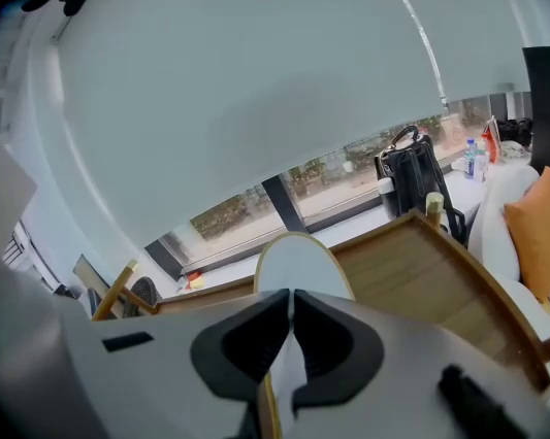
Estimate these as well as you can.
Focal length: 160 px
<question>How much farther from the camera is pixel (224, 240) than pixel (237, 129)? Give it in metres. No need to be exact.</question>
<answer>approximately 0.58 m</answer>
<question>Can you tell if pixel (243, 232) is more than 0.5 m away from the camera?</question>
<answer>yes</answer>
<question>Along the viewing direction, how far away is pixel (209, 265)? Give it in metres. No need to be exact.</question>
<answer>approximately 0.96 m</answer>
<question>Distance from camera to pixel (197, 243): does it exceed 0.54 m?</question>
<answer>yes</answer>
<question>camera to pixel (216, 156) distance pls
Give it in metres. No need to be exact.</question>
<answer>approximately 0.53 m</answer>
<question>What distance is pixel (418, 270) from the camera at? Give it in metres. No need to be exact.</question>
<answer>approximately 0.15 m</answer>
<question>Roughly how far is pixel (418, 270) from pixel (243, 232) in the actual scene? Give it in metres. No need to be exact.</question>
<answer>approximately 0.94 m</answer>
